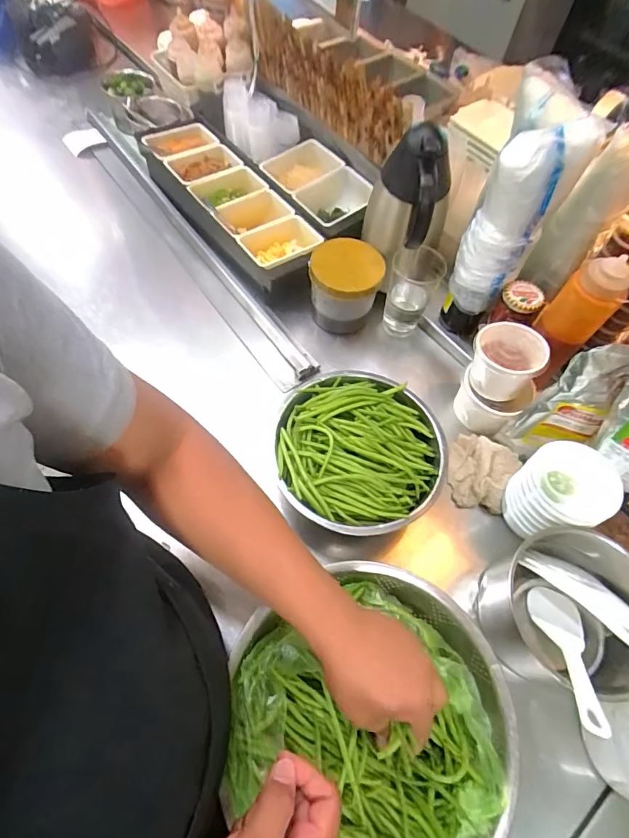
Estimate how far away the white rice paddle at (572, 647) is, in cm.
47.7
